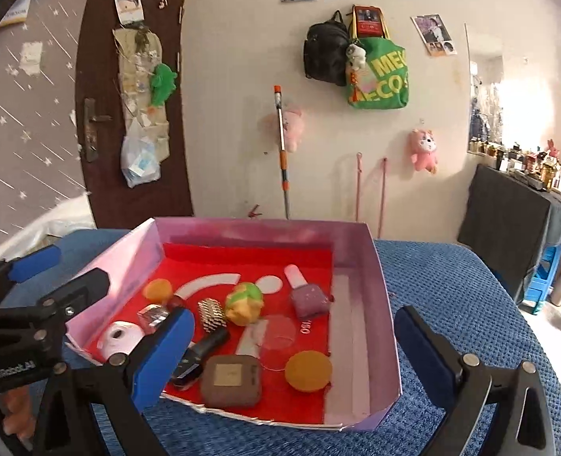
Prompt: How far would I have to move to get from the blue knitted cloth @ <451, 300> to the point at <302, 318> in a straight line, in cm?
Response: 18.9

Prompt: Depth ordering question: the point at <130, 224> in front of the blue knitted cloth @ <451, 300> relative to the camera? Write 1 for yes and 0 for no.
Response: 0

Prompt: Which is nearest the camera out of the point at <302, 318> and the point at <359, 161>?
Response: point at <302, 318>

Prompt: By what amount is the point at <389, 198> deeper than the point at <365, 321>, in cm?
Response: 108.4

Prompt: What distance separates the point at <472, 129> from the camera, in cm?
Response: 103.3

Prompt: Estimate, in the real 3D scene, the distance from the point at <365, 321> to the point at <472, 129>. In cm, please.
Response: 150.9

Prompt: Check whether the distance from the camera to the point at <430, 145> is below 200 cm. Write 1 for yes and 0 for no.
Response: 1

